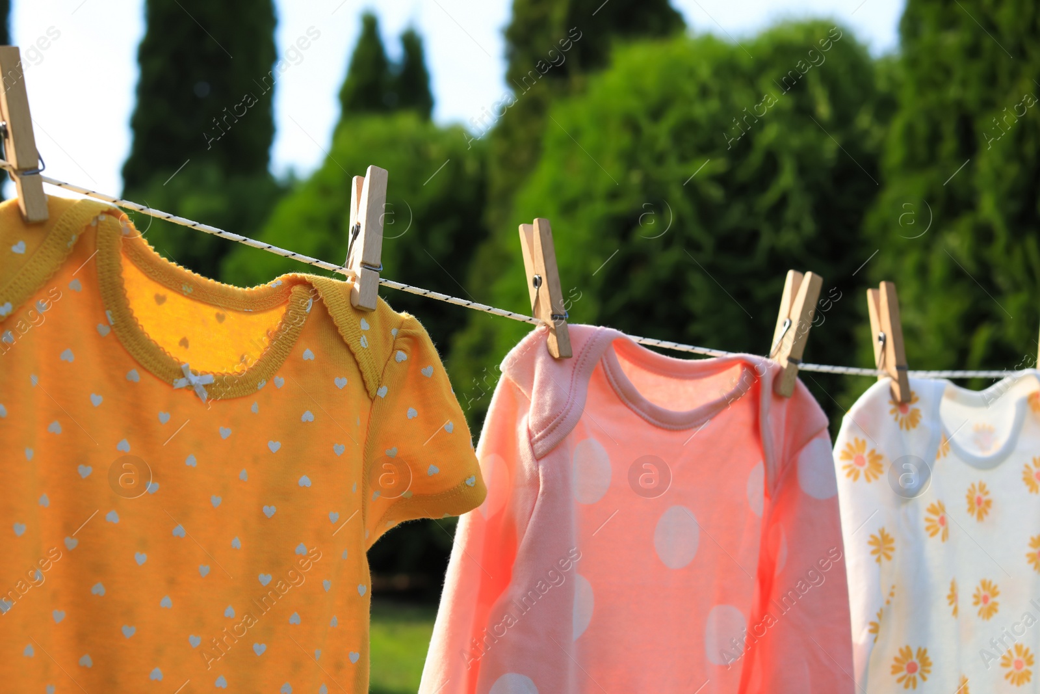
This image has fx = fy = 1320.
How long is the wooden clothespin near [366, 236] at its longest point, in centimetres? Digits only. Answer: 7.2
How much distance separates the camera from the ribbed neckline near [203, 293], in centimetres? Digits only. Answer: 63.7
